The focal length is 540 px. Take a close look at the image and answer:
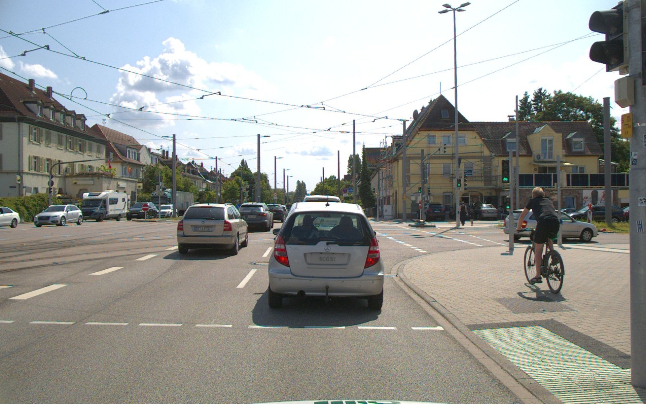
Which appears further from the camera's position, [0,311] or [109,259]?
[109,259]

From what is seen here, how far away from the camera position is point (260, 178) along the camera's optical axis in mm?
59533

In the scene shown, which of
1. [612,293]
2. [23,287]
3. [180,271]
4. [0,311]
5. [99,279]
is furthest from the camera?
[180,271]

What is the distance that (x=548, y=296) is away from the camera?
8.98m

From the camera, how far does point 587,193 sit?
5228 centimetres

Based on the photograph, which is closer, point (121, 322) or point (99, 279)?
point (121, 322)

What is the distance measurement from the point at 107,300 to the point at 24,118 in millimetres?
55454

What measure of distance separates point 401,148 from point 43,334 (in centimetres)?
5656

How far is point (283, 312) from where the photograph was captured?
7806 millimetres

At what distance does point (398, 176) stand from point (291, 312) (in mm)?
50043

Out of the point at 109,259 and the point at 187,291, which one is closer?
the point at 187,291

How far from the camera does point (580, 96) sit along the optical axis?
3045 inches

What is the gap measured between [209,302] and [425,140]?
166ft

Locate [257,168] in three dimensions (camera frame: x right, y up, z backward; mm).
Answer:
(-7735, 3183, -59343)

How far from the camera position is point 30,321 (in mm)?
7057

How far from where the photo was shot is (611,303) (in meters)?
8.10

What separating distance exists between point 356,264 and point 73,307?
4.20 meters

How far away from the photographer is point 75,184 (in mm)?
65331

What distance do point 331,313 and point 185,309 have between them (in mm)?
2152

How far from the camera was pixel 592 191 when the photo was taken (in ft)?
172

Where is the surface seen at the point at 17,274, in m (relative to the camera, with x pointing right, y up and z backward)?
(-6.49, -1.51, -11.35)

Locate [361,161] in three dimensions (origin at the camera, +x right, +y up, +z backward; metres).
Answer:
(4.84, 5.08, -78.19)

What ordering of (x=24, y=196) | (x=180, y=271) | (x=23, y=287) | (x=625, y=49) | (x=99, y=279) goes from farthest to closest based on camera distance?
1. (x=24, y=196)
2. (x=180, y=271)
3. (x=99, y=279)
4. (x=23, y=287)
5. (x=625, y=49)
